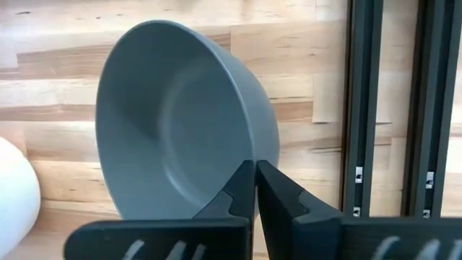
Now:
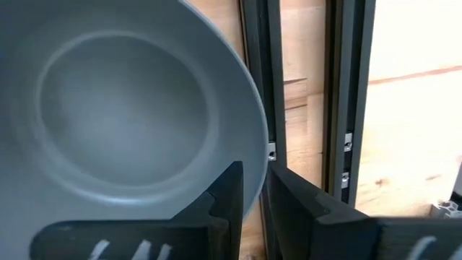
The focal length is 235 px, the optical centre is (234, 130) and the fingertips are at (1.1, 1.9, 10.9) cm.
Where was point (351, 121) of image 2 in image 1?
[433, 161]
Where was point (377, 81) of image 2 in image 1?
[458, 134]
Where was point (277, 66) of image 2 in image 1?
[372, 109]
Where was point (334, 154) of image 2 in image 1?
[415, 190]
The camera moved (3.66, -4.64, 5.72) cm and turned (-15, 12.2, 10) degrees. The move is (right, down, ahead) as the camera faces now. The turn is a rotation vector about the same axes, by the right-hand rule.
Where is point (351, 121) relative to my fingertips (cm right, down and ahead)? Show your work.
Same point in image 1: (433, 161)
Lens distortion: small
Without the rotation = (433, 161) rotated by (15, -12.2, -10) degrees = (359, 72)
Shift in y = 72 - 121 = -49 px
Pixels from centre = 72 - 130 = -58 px
Depth = (focal length * move down - pixels from centre * move ahead) / shift = (235 * (-4.64) - (-58) * 5.72) / (-49) = (-1090.4 - (-331.76)) / (-49) = -758.64 / (-49) = 15.5 cm
Right of the camera = (x - centre x) * depth / focal length = (351 - 234) * 15.5 / 235 = 7.7 cm
Down from the camera = (y - centre y) * depth / focal length = (121 - 130) * 15.5 / 235 = -0.6 cm
From the fingertips = (right, down, depth) - fingertips = (7.7, -0.6, 15.5) - (1.1, 1.9, 10.9) = (6.6, -2.5, 4.6) cm
Between the fingers? no
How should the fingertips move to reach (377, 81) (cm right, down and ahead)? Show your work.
Same point in image 1: (458, 134)
Lens distortion: small
Without the rotation = (458, 134) rotated by (15, -12.2, -10) degrees = (378, 44)
Shift in y = 44 - 81 = -37 px
Pixels from centre = 44 - 130 = -86 px
Depth = (focal length * move down - pixels from centre * move ahead) / shift = (235 * (-4.64) - (-86) * 5.72) / (-37) = (-1090.4 - (-491.92)) / (-37) = -598.48 / (-37) = 16.2 cm
Right of the camera = (x - centre x) * depth / focal length = (377 - 234) * 16.2 / 235 = 9.9 cm
Down from the camera = (y - centre y) * depth / focal length = (81 - 130) * 16.2 / 235 = -3.4 cm
From the fingertips = (right, down, depth) - fingertips = (9.9, -3.4, 16.2) - (1.1, 1.9, 10.9) = (8.8, -5.3, 5.3) cm
Between the fingers? no
